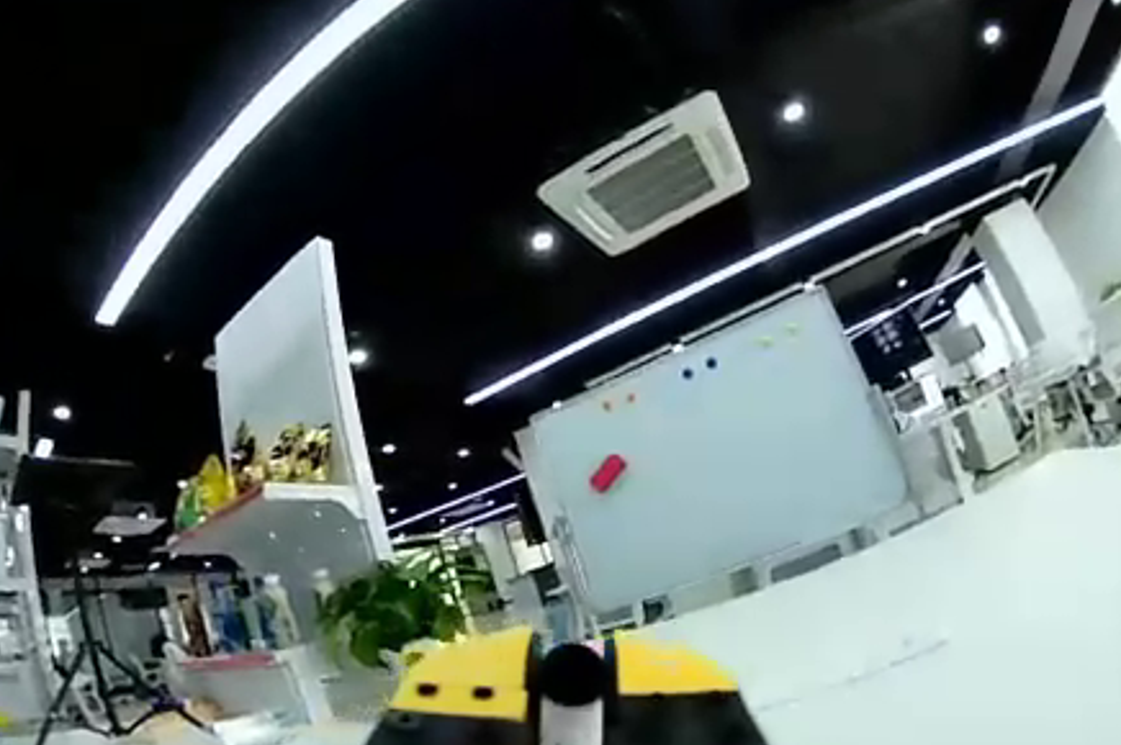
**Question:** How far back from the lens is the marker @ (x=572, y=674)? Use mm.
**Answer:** The camera is 102 mm from the marker @ (x=572, y=674).

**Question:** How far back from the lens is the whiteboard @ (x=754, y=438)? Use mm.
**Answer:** The camera is 1298 mm from the whiteboard @ (x=754, y=438).

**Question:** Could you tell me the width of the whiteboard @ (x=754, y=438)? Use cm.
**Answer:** The whiteboard @ (x=754, y=438): about 58.4 cm.

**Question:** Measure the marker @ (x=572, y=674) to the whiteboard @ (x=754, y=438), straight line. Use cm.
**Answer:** That's roughly 127.6 cm.

